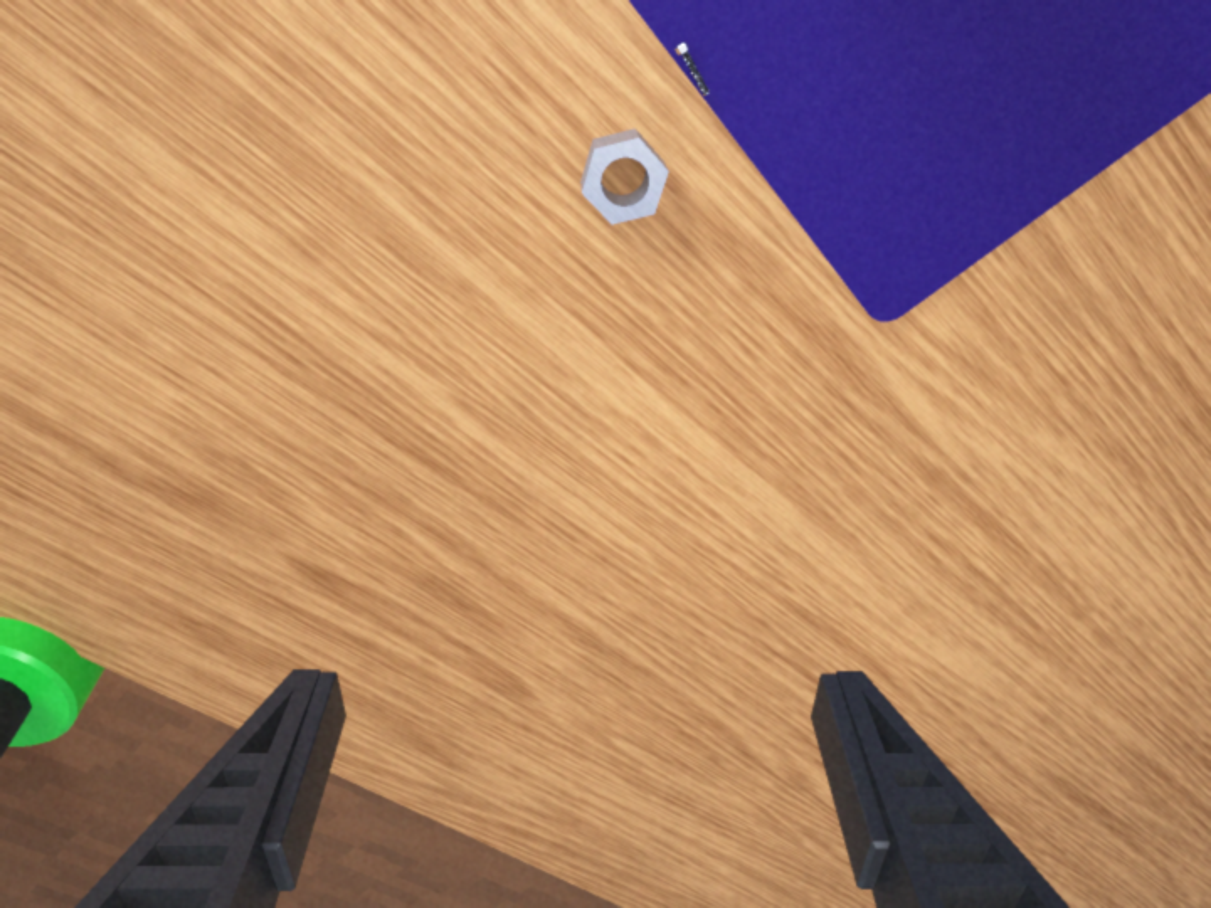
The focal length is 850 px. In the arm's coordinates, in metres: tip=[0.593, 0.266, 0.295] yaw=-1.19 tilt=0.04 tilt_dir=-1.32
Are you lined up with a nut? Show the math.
Nut: pixel (631, 200)
Spot straight below the gripper: (559, 153)
Error right in the image ≈ 0.031 m
Error up in the image ≈ -0.017 m
Image right, in the arm's axes = (cos(yaw), sin(yaw)) = (cos(-1.19), sin(-1.19)) = (0.372, -0.928)
Image up, in the arm's axes = (-sin(yaw), cos(yaw)) = (0.928, 0.372)
Move = error right × image right + error up × image up = 0.031 × (0.372, -0.928) + (-0.017) × (0.928, 0.372) = (-0.004, -0.035) m
Goal = tip + move = (0.593, 0.266) + (-0.004, -0.035) = (0.589, 0.231) m
Distance to move = √((-0.004)² + (-0.035)²) = 0.035 m
Lined up (within 0.02 m)? 0.035 ≥ 0.02, so no
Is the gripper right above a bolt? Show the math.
Bolt: pixel (692, 66)
Spot straight below the gripper: (559, 153)
Error right in the image ≈ 0.053 m
Error up in the image ≈ 0.036 m
Image right, in the arm's axes = (cos(yaw), sin(yaw)) = (cos(-1.19), sin(-1.19)) = (0.372, -0.928)
Image up, in the arm's axes = (-sin(yaw), cos(yaw)) = (0.928, 0.372)
Move = error right × image right + error up × image up = 0.053 × (0.372, -0.928) + 0.036 × (0.928, 0.372) = (0.053, -0.036) m
Goal = tip + move = (0.593, 0.266) + (0.053, -0.036) = (0.646, 0.230) m
Distance to move = √(0.053² + (-0.036)²) = 0.064 m
Lined up (within 0.02 m)? 0.064 ≥ 0.02, so no
